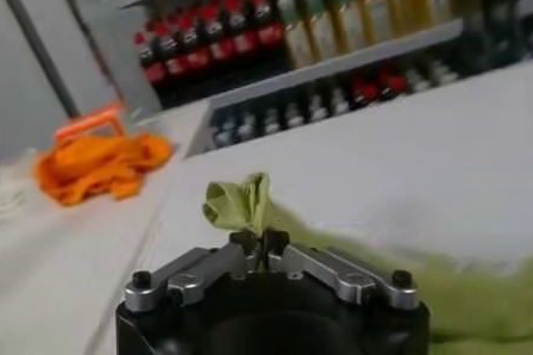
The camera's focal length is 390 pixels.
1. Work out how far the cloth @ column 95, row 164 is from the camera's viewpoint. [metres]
Somewhere near 0.706 metres.
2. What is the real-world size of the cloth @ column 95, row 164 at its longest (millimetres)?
It's about 237 millimetres long.
